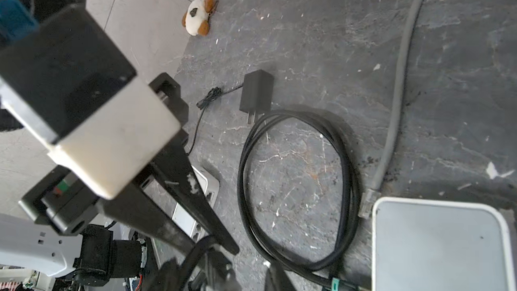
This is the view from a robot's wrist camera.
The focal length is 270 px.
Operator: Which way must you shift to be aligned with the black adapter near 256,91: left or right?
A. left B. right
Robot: B
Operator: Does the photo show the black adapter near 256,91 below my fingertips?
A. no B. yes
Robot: A
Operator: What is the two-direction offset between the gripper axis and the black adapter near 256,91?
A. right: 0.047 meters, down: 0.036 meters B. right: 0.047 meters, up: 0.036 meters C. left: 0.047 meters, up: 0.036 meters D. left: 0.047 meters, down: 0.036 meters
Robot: A
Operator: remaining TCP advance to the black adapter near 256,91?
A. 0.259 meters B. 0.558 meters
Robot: A
